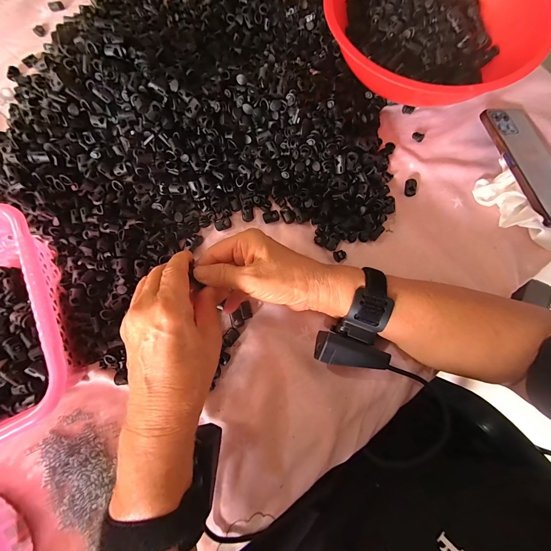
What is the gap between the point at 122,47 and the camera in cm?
29.6

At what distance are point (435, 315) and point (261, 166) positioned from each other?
0.241 m

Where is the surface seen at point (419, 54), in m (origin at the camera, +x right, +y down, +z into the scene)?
(0.172, -0.264, 0.309)

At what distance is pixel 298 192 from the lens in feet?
1.075

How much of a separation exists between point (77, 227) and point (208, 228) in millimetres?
159

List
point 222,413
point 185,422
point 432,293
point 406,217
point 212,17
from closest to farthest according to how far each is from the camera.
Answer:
point 185,422
point 432,293
point 222,413
point 406,217
point 212,17

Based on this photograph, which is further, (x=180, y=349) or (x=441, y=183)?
(x=441, y=183)

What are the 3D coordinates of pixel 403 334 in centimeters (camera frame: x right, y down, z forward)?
(12.3, 5.5, 26.2)

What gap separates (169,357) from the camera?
20.7 centimetres

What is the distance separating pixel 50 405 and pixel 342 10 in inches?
20.98

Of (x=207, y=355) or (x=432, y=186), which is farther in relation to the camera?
(x=432, y=186)

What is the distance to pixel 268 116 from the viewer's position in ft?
1.002

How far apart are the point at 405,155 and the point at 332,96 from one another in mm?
119

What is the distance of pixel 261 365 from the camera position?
309 mm

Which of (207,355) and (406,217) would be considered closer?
(207,355)

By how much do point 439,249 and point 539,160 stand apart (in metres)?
0.167

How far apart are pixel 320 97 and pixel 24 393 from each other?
0.439m

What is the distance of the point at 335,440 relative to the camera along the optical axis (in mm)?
294

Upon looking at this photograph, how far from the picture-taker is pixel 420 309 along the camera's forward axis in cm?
25.0

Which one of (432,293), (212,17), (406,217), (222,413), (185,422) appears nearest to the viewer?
(185,422)

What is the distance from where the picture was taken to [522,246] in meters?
0.318

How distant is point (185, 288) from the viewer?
0.757 ft

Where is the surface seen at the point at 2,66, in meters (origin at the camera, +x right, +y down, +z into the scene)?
(-0.406, -0.312, 0.410)
